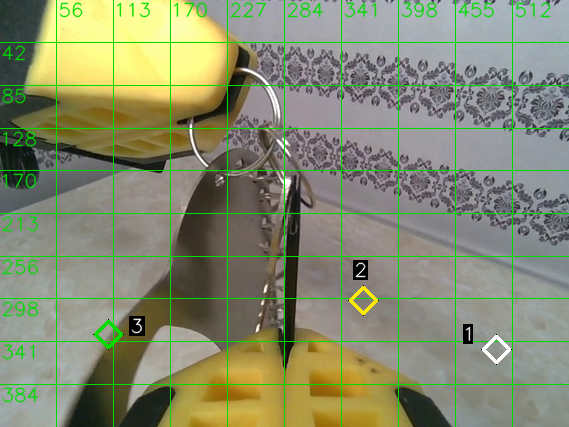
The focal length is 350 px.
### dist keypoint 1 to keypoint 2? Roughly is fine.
The distance is about 14 cm.

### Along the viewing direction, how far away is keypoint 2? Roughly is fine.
Looks like 42 cm.

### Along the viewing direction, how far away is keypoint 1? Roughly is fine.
Maybe 36 cm.

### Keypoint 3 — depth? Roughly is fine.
Estimated at 37 cm.

